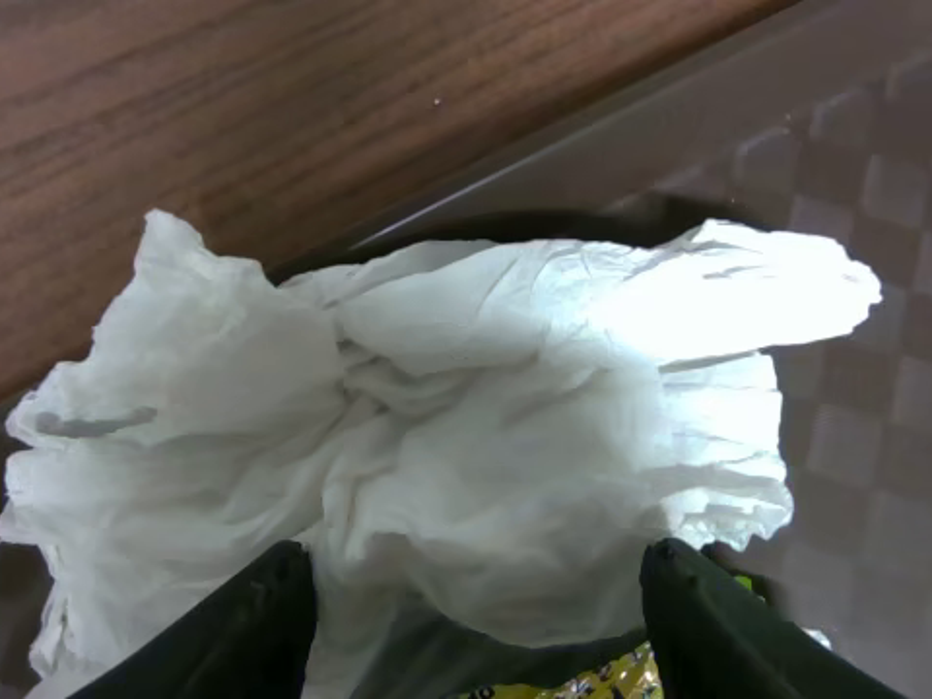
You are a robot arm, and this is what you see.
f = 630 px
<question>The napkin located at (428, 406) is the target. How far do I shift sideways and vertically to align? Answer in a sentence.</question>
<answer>To face the napkin located at (428, 406) head-on, the hand should translate 0.6 cm left and 1.9 cm up.</answer>
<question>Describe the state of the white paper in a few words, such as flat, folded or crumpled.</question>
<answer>Crumpled</answer>
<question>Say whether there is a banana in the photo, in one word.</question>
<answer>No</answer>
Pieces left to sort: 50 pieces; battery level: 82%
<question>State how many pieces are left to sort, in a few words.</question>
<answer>50 pieces</answer>
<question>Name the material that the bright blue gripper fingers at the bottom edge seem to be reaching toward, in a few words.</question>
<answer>The fingers are black; white tissue paper</answer>
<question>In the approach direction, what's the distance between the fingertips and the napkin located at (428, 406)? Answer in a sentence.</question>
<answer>The remaining forward travel before the fingers are even with the napkin located at (428, 406) is 1.7 cm.</answer>
